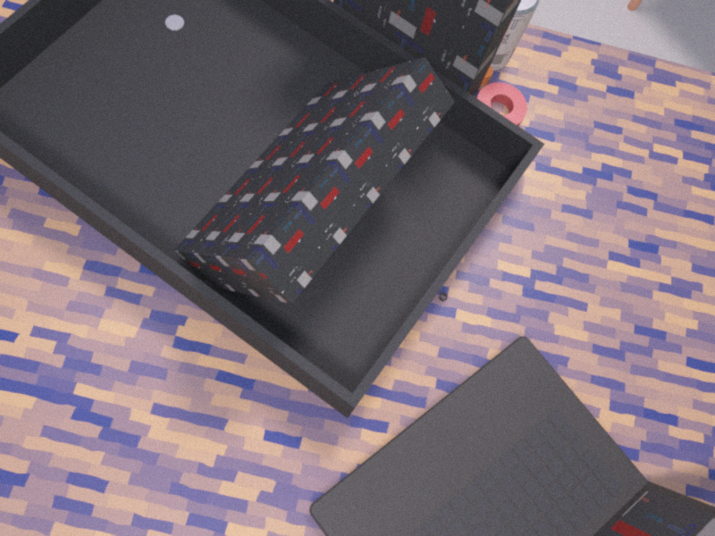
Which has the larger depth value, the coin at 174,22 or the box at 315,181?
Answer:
coin
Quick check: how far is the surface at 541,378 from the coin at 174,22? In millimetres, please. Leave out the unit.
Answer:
658
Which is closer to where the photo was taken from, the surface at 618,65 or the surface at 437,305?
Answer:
surface at 437,305
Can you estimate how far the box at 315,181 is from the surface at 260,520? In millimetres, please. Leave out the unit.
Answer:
363
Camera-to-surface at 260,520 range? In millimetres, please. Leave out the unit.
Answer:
745
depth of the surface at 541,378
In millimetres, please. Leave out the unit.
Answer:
822
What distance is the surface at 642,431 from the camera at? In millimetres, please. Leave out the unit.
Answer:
827
